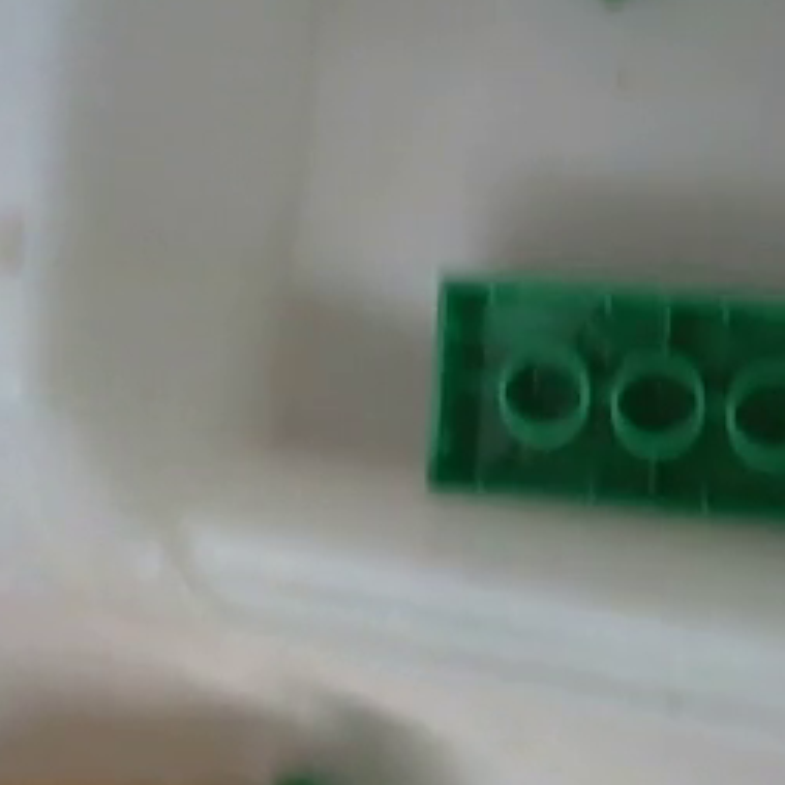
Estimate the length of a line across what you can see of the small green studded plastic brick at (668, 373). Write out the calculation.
Real size ~ 2.9 cm
Opposite edges: (654, 506), (677, 296)
Size in pixels = sqrt((677 - 654)**2 + (506 - 296)**2) = 211 px
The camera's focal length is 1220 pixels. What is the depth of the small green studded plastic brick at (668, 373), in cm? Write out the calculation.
Depth = focal length * real size / size in pixels = 1220 * 2.9 / 211 = 16.8 cm
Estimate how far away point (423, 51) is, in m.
0.187
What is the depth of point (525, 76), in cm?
18.6
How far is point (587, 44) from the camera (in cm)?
18.4
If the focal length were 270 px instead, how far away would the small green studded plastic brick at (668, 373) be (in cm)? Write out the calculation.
Depth = focal length * real size / size in pixels = 270 * 2.9 / 211 = 3.7 cm
